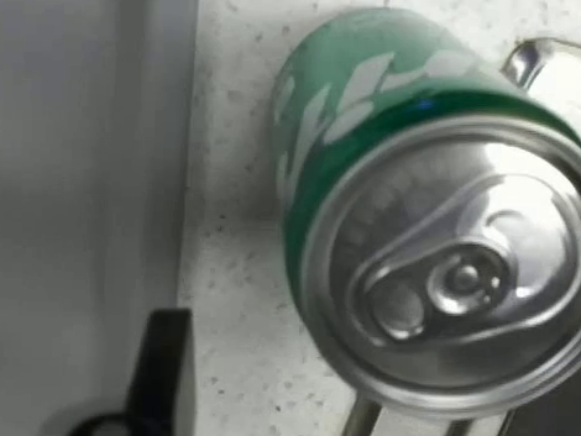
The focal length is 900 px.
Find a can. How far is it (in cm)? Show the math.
Location: (454, 227)
Edges: (324, 357), (526, 95)
Apparent span = sqrt((526 - 324)^2 + (357 - 95)^2) = 331 px
Real span ≈ 5.3 cm
Distance = focal length * real span / apparent span = 900 * 5.3 / 331 = 14.4 cm
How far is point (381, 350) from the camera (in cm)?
15.0
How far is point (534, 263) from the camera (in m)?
0.14
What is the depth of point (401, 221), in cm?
14.3
